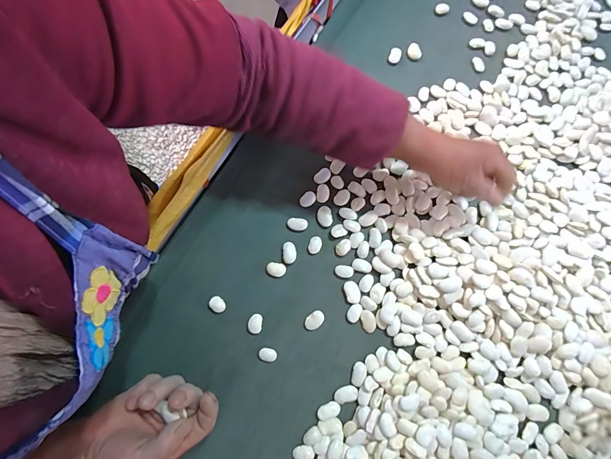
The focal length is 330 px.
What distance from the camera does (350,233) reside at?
0.42 metres

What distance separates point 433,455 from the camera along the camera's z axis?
0.35 metres

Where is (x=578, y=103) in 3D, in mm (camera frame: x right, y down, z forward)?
(386, -178, 473)

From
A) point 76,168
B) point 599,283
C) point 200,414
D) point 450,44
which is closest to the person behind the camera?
point 76,168

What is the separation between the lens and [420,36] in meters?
0.48

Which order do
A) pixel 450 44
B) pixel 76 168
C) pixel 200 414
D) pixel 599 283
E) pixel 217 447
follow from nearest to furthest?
pixel 76 168 < pixel 200 414 < pixel 217 447 < pixel 599 283 < pixel 450 44

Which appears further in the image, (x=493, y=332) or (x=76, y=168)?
(x=493, y=332)

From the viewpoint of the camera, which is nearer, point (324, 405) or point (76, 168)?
point (76, 168)

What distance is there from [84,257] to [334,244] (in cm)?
26.9

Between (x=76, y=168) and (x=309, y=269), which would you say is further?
(x=309, y=269)

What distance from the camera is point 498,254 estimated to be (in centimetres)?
40.4

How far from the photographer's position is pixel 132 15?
0.667 ft

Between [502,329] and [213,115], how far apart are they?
398 millimetres

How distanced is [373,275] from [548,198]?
0.25 metres

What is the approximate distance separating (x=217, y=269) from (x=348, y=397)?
0.705 feet

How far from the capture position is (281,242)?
1.346 feet

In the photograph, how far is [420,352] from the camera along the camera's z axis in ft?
1.30

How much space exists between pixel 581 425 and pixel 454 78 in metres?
0.46

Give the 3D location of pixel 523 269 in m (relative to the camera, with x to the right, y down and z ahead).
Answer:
(0.257, 0.047, 0.395)

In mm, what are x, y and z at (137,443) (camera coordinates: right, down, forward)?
(-147, 186, 286)

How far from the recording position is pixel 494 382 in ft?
1.27

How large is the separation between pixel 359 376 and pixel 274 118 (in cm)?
30.2

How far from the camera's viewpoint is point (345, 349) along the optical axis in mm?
394
